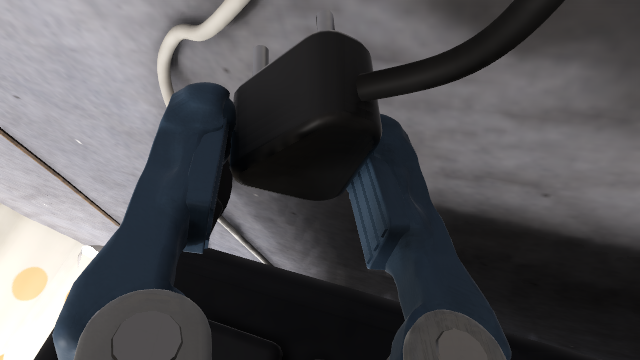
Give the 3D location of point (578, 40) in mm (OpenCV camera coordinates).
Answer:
(92, -50, 156)

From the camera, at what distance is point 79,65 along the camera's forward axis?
292mm

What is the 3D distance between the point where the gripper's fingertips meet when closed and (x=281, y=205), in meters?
0.274

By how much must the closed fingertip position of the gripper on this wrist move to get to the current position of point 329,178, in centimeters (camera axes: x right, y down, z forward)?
(1.1, 1.2, -1.1)

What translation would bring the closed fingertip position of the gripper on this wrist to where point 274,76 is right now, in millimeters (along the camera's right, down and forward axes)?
(-3, -13, -16)

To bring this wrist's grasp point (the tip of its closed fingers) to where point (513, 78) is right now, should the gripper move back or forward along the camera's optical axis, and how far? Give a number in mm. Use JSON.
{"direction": "forward", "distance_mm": 58}

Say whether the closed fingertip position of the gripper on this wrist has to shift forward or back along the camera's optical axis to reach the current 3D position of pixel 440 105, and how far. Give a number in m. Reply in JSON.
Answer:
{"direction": "forward", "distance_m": 0.087}

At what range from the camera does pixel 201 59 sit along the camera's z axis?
0.240 meters

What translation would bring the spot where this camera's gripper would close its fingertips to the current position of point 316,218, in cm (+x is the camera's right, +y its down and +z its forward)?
(0.5, 4.7, 26.9)

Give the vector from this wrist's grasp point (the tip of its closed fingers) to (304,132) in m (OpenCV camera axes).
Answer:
(0.005, 0.002, -0.028)

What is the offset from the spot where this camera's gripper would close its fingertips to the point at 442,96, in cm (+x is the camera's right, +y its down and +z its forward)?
(6.5, -2.6, 8.1)

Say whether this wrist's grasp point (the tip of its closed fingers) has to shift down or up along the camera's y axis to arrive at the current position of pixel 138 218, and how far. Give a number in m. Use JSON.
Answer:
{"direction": "down", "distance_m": 0.020}

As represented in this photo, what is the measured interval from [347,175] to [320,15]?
44mm

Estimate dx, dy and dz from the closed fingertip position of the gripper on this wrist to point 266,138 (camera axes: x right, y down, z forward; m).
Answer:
(-0.004, 0.003, -0.022)

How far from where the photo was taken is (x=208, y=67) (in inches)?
9.64

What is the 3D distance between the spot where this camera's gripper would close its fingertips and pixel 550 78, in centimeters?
11.6

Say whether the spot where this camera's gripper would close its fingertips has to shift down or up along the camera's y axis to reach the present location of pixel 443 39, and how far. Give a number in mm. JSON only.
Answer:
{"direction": "up", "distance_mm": 44}

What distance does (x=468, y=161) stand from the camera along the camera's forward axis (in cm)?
24.1

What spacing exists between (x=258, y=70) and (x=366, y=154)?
0.043 m

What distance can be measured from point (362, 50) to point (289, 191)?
4.0 cm
